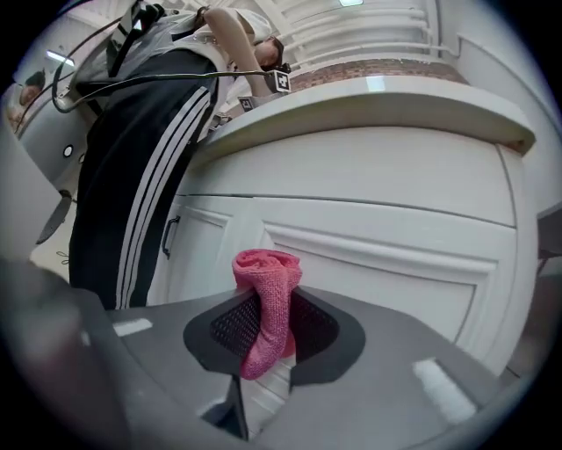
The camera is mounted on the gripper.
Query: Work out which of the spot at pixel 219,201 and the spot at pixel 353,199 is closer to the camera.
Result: spot at pixel 353,199
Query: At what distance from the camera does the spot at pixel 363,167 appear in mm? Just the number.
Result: 109
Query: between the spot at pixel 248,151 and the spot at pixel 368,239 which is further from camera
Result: spot at pixel 248,151
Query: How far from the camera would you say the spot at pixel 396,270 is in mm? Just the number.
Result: 80
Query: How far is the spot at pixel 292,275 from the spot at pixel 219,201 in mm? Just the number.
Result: 185
